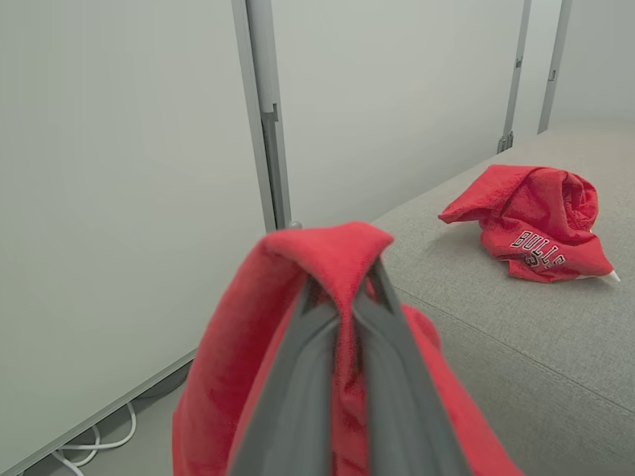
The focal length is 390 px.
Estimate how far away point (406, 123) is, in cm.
105.2
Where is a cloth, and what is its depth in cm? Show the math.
Position in the image: (534, 205)
Edges: (526, 278), (531, 166)
Apparent span = √((531 − 526)² + (278 − 166)²) = 112 px
Actual span ≈ 13.4 cm
Distance from the camera = focal length × actual span ÷ apparent span = 390 × 13.4 ÷ 112 = 46.7 cm
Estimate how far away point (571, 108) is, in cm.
136.2
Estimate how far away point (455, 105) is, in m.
1.202
